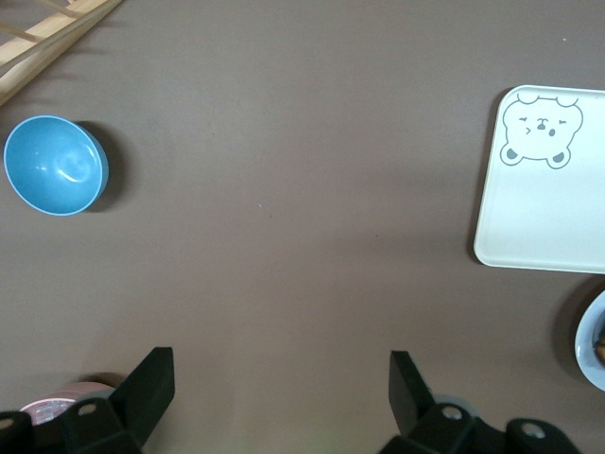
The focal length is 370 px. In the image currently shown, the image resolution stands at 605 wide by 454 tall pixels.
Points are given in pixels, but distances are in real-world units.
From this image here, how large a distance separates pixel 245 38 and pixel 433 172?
1.088ft

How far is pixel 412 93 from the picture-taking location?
0.522m

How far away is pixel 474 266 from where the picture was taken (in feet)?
1.893

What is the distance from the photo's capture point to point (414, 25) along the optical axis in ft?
1.646

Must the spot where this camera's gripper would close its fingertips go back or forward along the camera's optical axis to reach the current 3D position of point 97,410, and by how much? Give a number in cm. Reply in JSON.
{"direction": "back", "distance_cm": 6.1}

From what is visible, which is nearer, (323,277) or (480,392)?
(323,277)

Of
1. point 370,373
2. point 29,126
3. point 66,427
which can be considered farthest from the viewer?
point 370,373

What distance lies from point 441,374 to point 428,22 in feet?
1.796

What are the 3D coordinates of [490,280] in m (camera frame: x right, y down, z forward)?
(0.295, 0.078, 0.582)

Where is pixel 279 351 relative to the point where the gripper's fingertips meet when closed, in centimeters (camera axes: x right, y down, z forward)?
(-3.4, 13.9, 45.0)

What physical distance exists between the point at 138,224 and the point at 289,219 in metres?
0.236

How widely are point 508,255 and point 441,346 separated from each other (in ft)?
0.598

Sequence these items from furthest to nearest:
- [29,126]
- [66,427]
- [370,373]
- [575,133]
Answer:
[370,373]
[575,133]
[29,126]
[66,427]

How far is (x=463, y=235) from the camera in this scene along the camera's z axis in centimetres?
56.6

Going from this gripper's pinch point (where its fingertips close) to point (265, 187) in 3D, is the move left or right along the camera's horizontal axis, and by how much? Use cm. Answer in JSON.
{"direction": "left", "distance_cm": 5.1}

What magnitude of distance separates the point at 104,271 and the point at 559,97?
2.410 feet

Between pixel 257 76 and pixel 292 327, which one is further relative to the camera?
pixel 292 327

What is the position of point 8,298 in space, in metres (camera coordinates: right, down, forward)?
(-0.491, 0.111, 0.599)

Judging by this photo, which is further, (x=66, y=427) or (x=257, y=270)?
(x=257, y=270)

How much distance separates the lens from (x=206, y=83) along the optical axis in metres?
0.522

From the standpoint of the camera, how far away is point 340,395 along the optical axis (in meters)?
0.631

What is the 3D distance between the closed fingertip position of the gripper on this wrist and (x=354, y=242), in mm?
419

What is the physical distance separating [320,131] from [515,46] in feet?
0.965

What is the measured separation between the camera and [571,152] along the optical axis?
533 mm

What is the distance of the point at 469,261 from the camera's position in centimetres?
57.6

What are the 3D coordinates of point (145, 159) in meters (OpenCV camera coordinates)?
(-0.240, -0.108, 0.547)

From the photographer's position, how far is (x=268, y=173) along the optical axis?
0.550m
